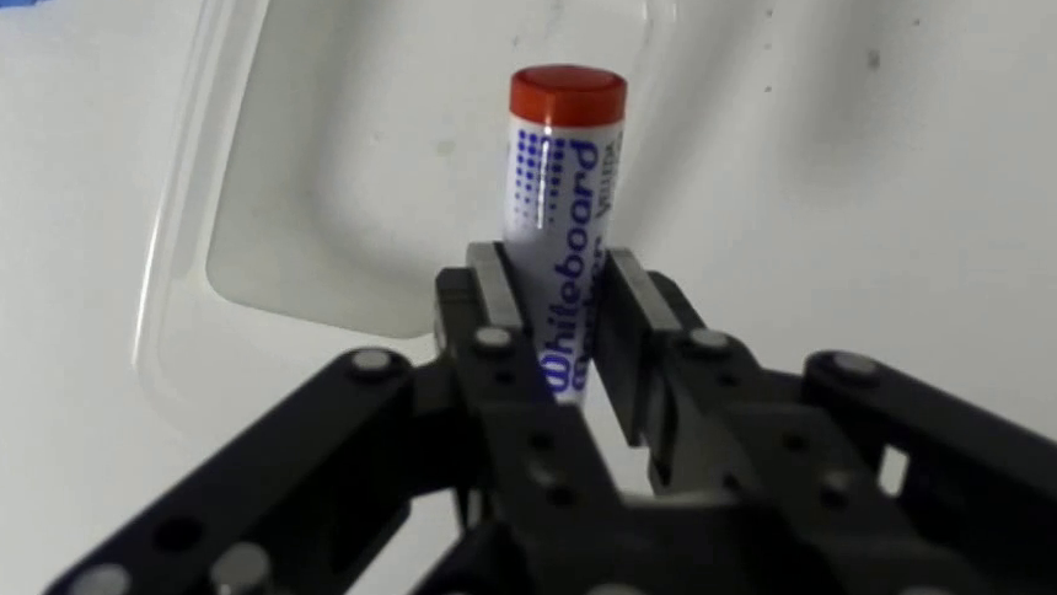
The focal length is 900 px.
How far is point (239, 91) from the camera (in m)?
0.271
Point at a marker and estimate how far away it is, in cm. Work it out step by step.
Pixel: (570, 97)
Endpoints: (504, 227), (604, 237)
Span in the image = sqrt((604 - 504)^2 + (237 - 227)^2) = 100 px
True span ≈ 1.7 cm
Distance from the camera = focal length * true span / span in the image = 900 * 1.7 / 100 = 15.3 cm
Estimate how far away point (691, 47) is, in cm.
27.7
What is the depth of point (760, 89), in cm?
28.5
